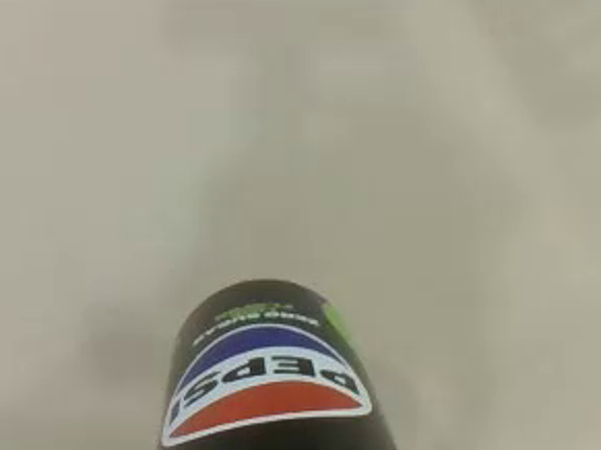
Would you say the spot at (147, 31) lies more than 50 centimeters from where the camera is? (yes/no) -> no
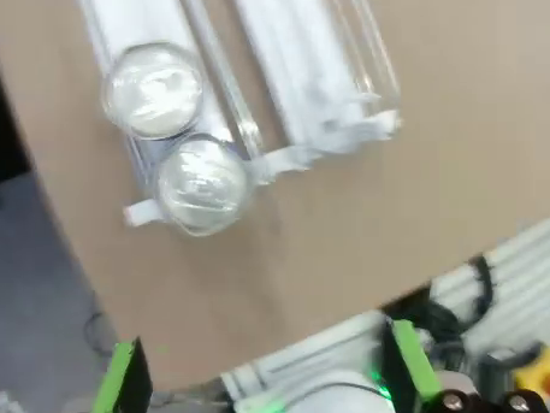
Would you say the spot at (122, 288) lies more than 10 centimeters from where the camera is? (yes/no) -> yes
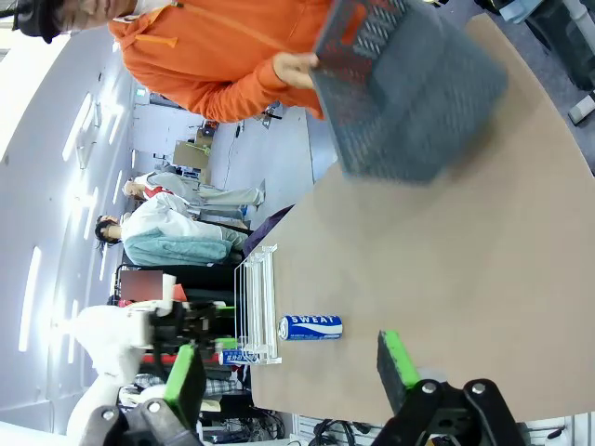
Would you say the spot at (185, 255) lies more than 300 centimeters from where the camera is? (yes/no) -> no
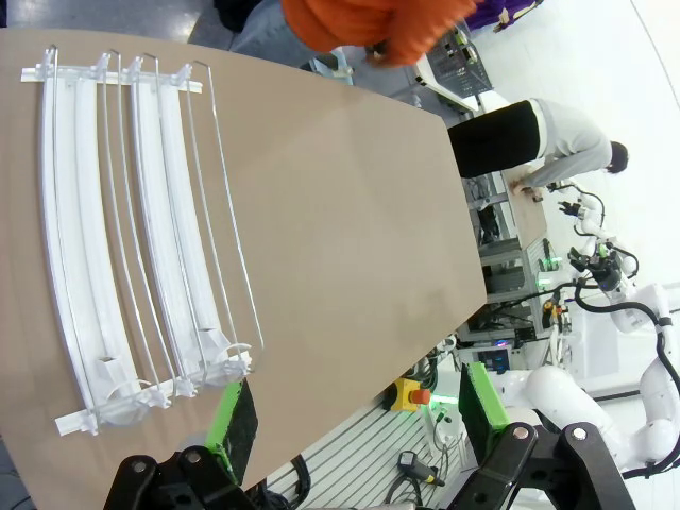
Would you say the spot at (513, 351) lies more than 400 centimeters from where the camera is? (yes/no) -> no
